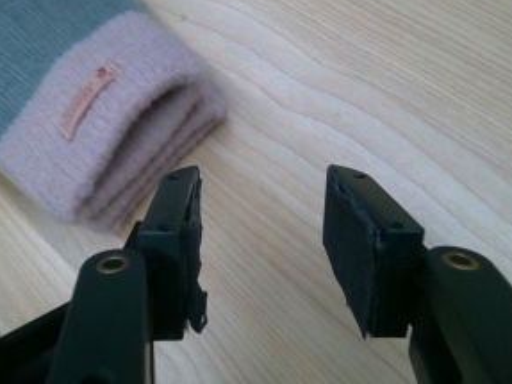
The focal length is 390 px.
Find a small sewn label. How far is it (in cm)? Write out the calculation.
Pixel: (107, 74)
Edges: (61, 133), (112, 64)
Span in pixels = √((112 - 61)² + (133 - 64)²) = 86 px
True span ≈ 3.2 cm
Distance from the camera = focal length · true span / span in pixels = 390 · 3.2 / 86 = 14.5 cm
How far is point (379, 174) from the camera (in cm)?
15.8
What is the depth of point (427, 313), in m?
0.068
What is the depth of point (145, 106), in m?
0.141
